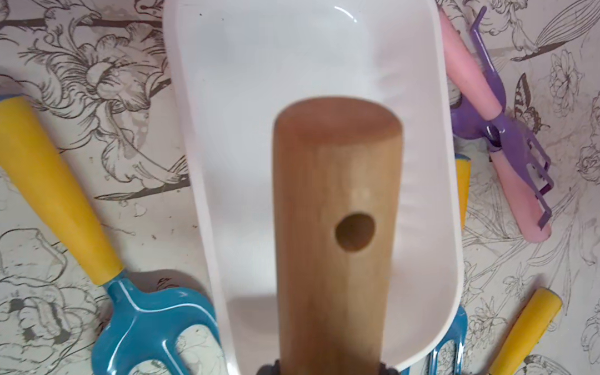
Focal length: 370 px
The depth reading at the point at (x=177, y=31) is 6.9 inches.
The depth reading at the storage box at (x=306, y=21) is 10.2 inches.
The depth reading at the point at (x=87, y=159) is 8.9 inches.
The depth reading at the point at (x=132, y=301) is 9.0 inches.
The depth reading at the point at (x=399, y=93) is 10.3 inches.
